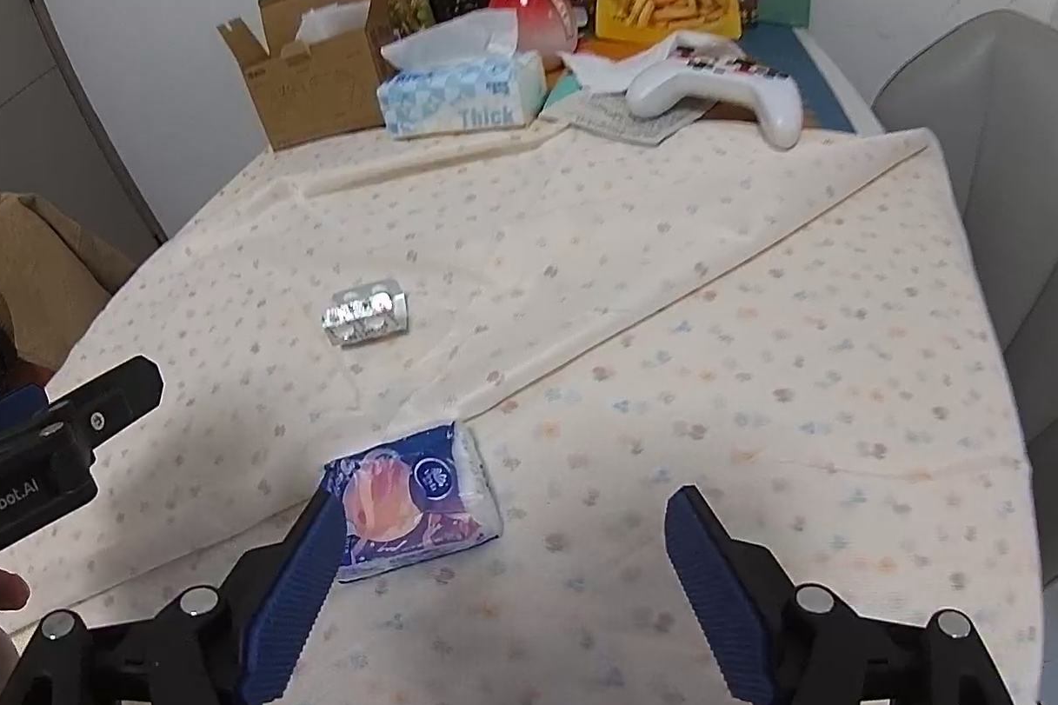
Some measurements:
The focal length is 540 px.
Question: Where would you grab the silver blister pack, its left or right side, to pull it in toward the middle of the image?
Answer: right

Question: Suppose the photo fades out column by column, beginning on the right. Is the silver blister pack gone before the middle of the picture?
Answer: no

